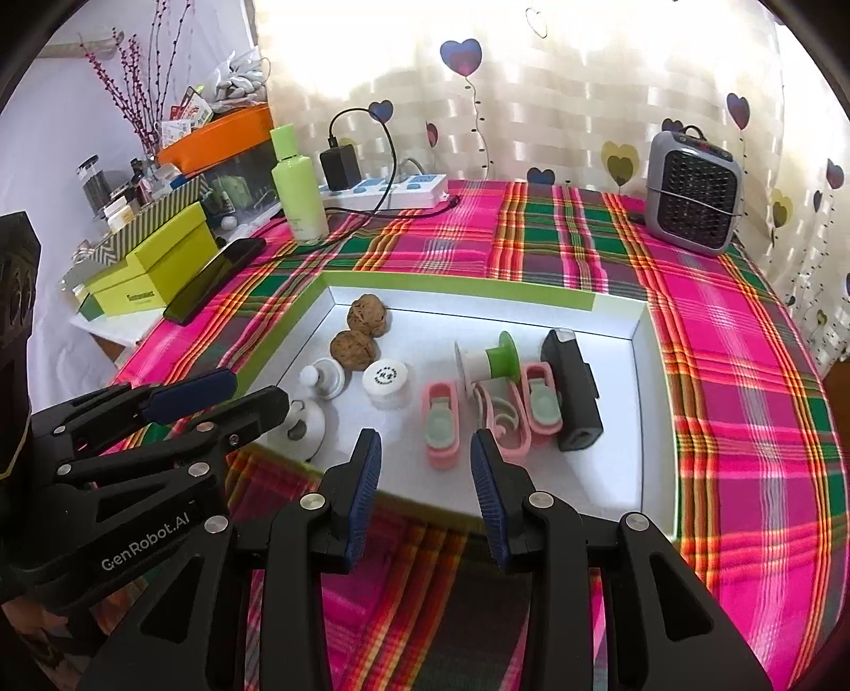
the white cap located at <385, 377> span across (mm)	25
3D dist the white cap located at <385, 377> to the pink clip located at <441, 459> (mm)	58
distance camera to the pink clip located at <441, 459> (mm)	145
